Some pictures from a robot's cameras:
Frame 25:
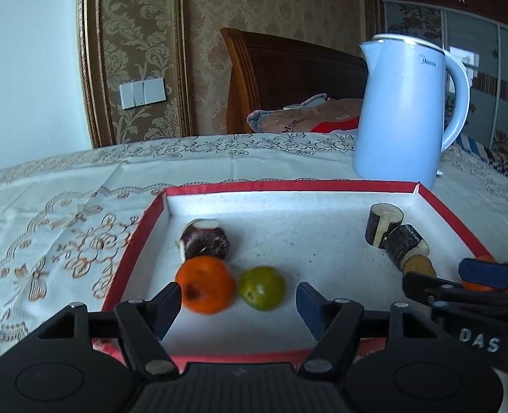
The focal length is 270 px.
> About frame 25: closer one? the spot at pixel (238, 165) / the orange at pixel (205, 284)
The orange at pixel (205, 284).
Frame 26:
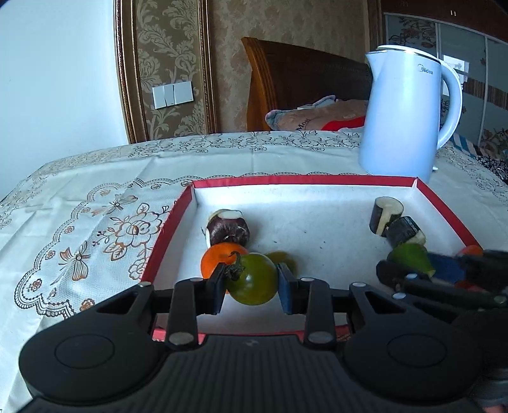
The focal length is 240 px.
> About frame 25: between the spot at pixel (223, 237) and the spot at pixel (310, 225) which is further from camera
The spot at pixel (310, 225).
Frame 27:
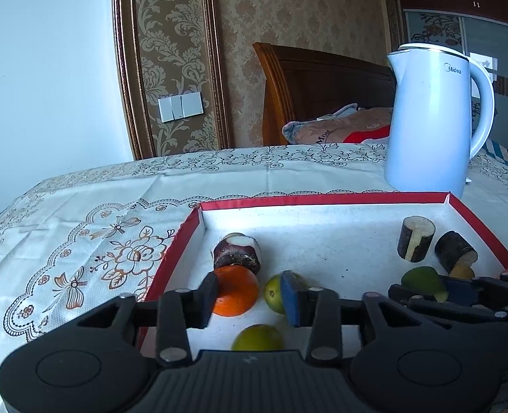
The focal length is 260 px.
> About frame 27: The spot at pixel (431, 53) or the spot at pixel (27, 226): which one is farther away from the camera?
The spot at pixel (27, 226).
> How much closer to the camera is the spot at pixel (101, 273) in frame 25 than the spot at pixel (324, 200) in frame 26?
7.8 centimeters.
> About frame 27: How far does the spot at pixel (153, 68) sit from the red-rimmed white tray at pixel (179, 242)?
~80.3 centimeters.
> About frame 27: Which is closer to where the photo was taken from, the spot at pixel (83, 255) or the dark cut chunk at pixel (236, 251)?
The dark cut chunk at pixel (236, 251).
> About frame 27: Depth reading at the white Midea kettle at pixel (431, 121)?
~28.9 centimeters.
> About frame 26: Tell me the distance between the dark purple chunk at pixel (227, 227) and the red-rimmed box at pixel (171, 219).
~6.2 centimeters.
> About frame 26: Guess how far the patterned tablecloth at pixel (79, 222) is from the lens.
~28.4 centimeters.
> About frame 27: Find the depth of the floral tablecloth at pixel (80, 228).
~32.6 centimeters.
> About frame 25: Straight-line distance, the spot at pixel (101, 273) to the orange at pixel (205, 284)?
~11.6 centimeters.
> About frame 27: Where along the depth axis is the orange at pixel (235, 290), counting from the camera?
~16.9 centimeters.
